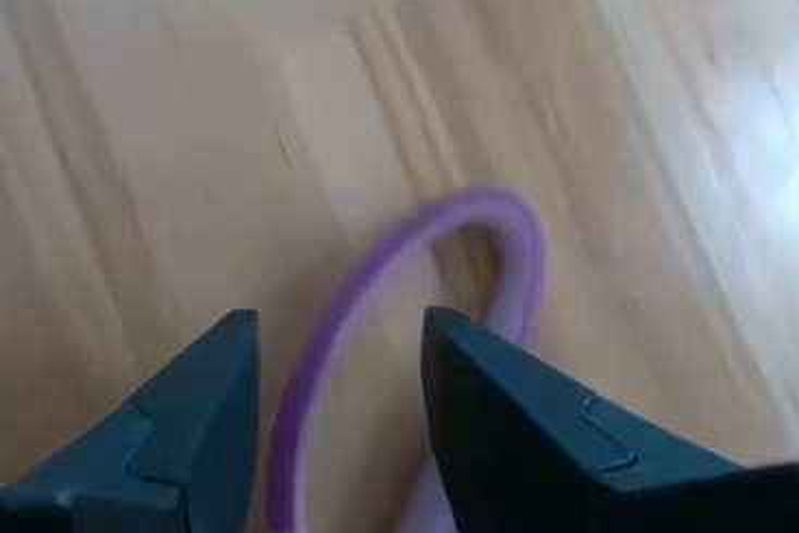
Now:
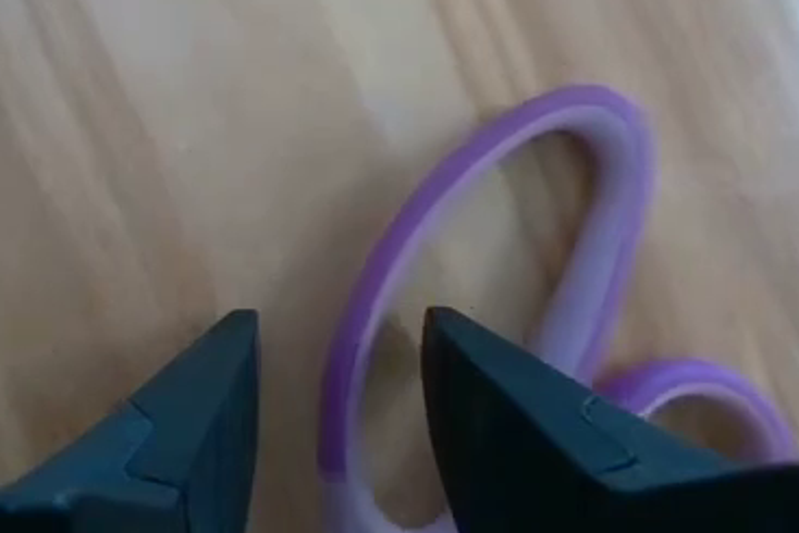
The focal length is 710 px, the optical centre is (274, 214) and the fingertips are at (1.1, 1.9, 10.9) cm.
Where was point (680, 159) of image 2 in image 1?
[571, 259]
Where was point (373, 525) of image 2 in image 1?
out of view
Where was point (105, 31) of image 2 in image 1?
[102, 111]
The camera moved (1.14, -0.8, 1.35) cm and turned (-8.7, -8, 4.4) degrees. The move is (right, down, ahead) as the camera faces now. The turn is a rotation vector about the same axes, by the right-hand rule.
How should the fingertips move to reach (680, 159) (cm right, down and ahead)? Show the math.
In image 1: (571, 259)
Lens distortion: small
Corrected for the turn = (571, 259) rotated by (8.7, 8, -4.4) degrees = (696, 121)
Parallax in y = 121 - 159 = -38 px
Pixels from centre = 121 - 214 = -93 px
Depth = (focal length * move down - pixels from centre * move ahead) / parallax = (710 * (-0.8) - (-93) * 1.35) / (-38) = (-568 - (-125.55)) / (-38) = -442.45 / (-38) = 11.6 cm
Right of the camera = (x - centre x) * depth / focal length = (680 - 274) * 11.6 / 710 = 6.6 cm
Down from the camera = (y - centre y) * depth / focal length = (159 - 214) * 11.6 / 710 = -0.9 cm
From the fingertips = (right, down, depth) - fingertips = (6.6, -0.9, 11.6) - (1.1, 1.9, 10.9) = (5.5, -2.8, 0.7) cm
Between the fingers? no
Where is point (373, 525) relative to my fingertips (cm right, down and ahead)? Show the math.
In image 1: out of view, so can't triangulate
Depth by eye ≈ 10.9 cm
Right of the camera = (x - centre x) * depth / focal length = (373 - 274) * 10.9 / 710 = 1.5 cm
Down from the camera = (y - centre y) * depth / focal length = (525 - 214) * 10.9 / 710 = 4.8 cm
From the fingertips = (right, down, depth) - fingertips = (1.5, 4.8, 10.9) - (1.1, 1.9, 10.9) = (0.4, 2.9, 0.0) cm
Between the fingers? no
